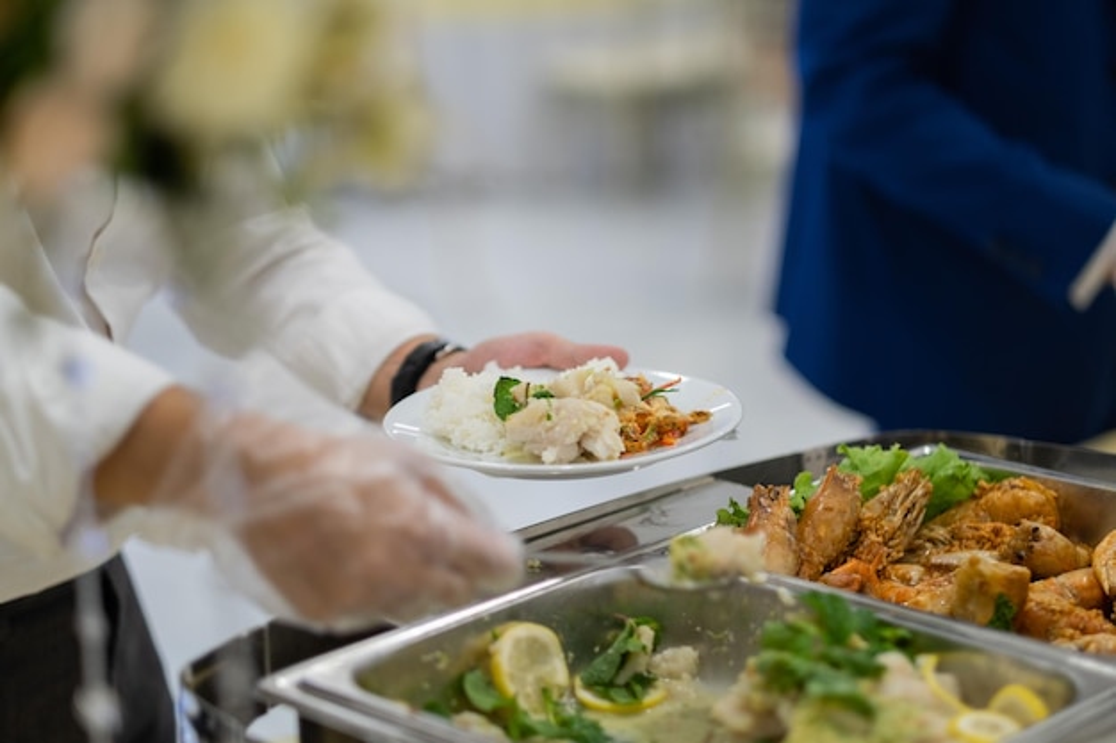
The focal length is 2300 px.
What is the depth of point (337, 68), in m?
0.978
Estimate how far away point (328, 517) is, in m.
1.130
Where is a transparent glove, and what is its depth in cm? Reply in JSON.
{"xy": [339, 526], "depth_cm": 113.1}
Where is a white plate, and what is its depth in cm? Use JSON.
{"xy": [501, 465], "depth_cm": 144.4}
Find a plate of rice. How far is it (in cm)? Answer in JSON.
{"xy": [562, 419], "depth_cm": 145.8}
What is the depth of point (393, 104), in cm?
99.0
